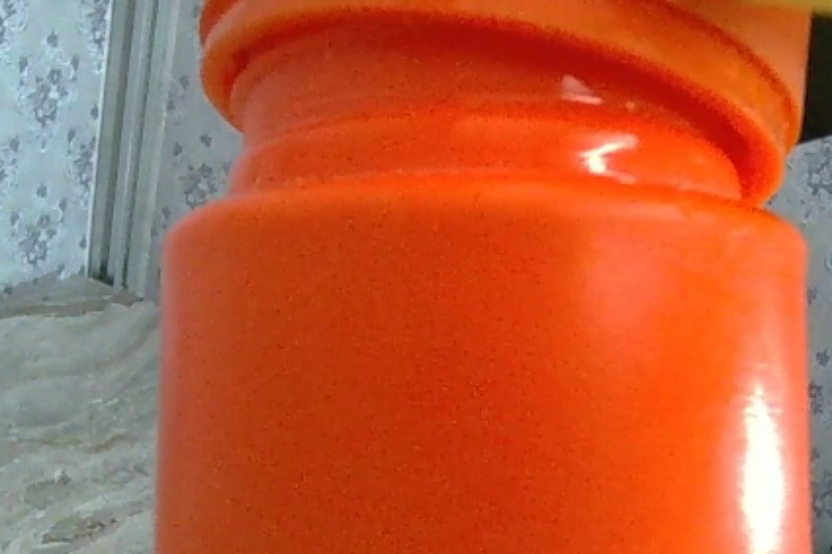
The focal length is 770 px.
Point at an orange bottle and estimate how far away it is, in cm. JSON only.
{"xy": [486, 480], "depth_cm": 4.4}
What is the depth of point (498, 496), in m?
0.044
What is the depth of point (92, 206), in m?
0.735
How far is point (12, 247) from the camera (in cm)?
65.6
